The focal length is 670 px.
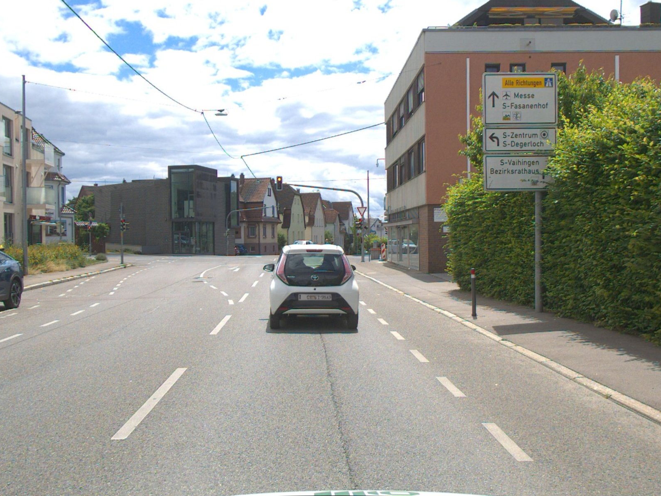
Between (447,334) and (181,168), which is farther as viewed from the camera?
(181,168)

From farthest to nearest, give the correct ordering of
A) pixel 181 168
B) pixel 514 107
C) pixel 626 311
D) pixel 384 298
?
pixel 181 168 > pixel 384 298 > pixel 514 107 > pixel 626 311

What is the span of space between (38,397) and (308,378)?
279 centimetres

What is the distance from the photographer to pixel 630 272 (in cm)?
989

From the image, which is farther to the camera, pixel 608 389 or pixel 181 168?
pixel 181 168

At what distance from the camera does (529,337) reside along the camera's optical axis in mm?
10529

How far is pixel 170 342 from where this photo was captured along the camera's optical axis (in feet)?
33.8

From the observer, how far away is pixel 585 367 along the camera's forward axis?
8.04 metres

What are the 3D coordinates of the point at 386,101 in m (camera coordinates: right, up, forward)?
(3.82, 9.48, 45.41)

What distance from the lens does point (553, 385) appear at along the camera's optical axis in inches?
285

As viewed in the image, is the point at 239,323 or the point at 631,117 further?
the point at 239,323

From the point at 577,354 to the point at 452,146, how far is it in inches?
866

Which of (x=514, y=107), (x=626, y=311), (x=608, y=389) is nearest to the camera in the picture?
(x=608, y=389)

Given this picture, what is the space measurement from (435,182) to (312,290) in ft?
64.4

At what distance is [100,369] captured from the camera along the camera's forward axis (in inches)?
317

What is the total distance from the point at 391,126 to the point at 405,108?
6.61 metres

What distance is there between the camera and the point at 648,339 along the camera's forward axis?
9.57 metres

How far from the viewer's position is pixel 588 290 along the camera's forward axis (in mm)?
11814

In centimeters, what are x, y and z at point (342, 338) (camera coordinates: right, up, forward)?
(19, -138, 1067)

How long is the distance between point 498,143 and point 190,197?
6599 centimetres

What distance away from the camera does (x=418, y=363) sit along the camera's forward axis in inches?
336

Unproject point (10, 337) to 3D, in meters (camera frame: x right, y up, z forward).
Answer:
(-5.43, -1.45, 11.37)

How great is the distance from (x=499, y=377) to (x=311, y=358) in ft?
8.12
